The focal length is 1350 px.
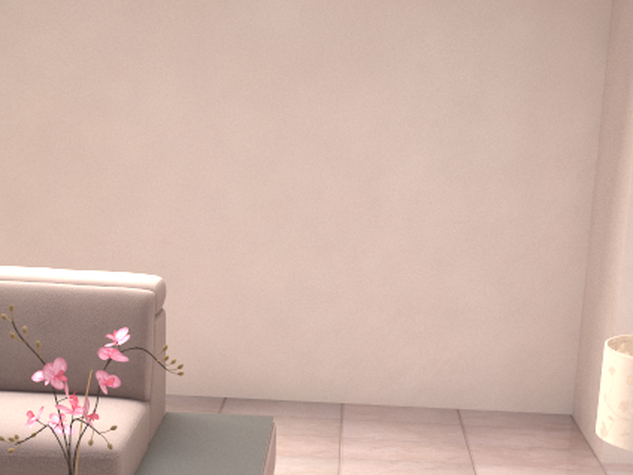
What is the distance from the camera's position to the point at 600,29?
5.66m

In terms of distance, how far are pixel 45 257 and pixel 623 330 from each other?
2.40 metres

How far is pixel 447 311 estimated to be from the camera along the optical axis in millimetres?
5813

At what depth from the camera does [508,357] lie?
19.1ft

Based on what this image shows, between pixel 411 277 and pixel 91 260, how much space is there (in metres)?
1.32

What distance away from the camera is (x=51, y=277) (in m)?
4.43

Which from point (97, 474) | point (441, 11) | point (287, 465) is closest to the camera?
point (97, 474)

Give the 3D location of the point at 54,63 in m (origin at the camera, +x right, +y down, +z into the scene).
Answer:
(-1.02, -0.65, 5.74)

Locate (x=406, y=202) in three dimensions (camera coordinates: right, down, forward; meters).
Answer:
(0.38, -0.14, 5.76)

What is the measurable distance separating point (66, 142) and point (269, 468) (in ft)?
6.80

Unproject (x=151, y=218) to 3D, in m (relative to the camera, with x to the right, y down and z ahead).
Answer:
(-0.67, -0.06, 5.80)

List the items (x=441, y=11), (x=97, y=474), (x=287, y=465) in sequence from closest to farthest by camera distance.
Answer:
(x=97, y=474), (x=287, y=465), (x=441, y=11)

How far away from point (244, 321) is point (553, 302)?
51.9 inches

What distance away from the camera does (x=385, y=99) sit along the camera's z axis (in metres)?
5.72

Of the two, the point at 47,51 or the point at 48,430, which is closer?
the point at 48,430

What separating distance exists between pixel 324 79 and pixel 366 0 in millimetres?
345

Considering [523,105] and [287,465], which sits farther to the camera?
[523,105]

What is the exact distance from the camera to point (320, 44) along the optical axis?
5.70 metres

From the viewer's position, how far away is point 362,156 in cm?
575

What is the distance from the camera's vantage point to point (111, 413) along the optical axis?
13.1ft

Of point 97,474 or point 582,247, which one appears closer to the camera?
point 97,474

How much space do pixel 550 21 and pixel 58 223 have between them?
215 centimetres

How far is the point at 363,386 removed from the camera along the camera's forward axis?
5.86m
